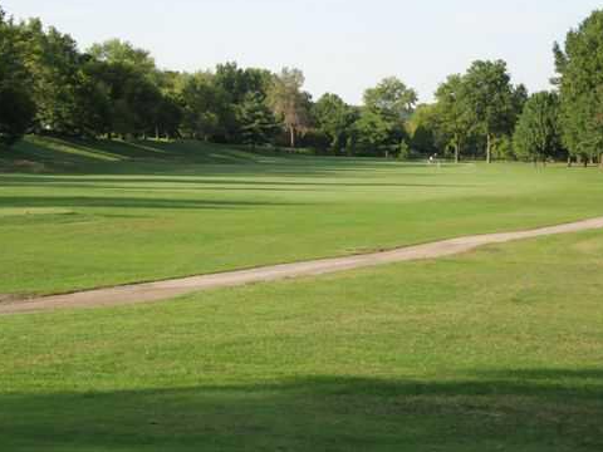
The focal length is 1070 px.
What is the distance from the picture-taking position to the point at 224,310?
1915 centimetres

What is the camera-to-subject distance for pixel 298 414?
11313 millimetres

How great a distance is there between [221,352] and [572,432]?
221 inches

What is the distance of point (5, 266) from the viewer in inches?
981

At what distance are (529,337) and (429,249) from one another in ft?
49.2

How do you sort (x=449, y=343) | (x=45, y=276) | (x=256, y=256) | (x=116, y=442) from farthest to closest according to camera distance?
(x=256, y=256), (x=45, y=276), (x=449, y=343), (x=116, y=442)

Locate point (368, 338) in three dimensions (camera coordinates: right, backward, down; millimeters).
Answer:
(1024, -16309, 1713)

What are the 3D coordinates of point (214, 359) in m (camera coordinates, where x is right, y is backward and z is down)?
(-1.18, -14.48, 1.81)

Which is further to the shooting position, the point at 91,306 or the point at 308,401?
the point at 91,306

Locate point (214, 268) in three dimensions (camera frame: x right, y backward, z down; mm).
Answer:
(-2142, -26221, 1032)

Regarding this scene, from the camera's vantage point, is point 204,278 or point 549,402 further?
point 204,278

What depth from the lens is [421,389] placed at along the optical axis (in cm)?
1284

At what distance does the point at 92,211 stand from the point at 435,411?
96.6ft

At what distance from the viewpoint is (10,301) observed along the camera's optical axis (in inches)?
807

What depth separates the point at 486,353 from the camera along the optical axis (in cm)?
1527

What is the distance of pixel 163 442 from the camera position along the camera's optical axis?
9.77 metres

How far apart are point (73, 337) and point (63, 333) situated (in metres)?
0.41

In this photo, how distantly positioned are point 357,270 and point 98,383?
1343 cm

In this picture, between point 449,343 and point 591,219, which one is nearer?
point 449,343

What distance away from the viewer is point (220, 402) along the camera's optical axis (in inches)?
468

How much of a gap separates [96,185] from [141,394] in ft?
163

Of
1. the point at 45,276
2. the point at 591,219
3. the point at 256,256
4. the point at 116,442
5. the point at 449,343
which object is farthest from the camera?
the point at 591,219

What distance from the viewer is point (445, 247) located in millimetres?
32067
